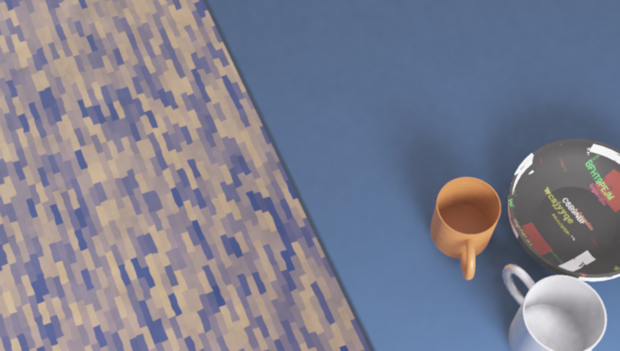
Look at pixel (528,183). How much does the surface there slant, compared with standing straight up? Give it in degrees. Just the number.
50
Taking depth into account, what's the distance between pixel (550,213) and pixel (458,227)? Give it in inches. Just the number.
4
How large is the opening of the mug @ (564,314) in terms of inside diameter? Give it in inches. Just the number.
3
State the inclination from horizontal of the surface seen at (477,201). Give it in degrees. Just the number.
90
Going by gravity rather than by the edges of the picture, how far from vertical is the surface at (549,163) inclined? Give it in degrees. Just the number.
43
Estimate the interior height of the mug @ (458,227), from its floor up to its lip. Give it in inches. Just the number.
3
